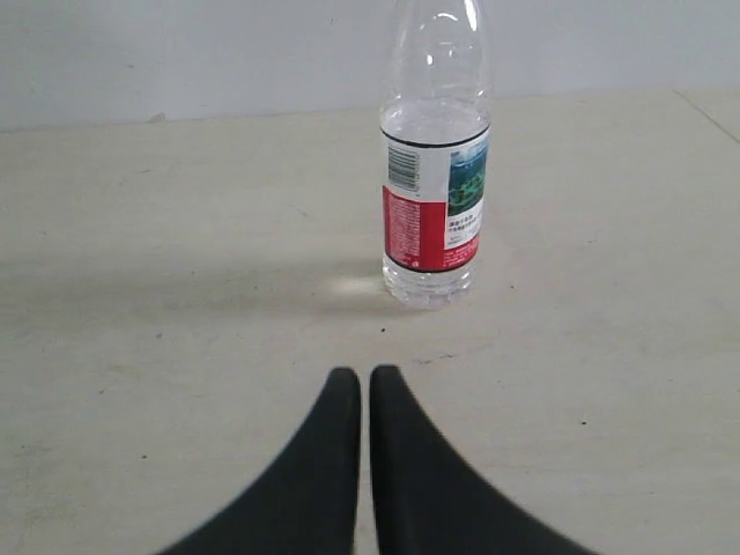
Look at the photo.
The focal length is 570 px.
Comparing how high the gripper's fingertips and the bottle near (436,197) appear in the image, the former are lower.
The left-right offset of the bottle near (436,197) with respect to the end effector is 0.042 m right.
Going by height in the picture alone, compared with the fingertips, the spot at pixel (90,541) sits lower.
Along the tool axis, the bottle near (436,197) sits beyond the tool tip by 0.217 m.
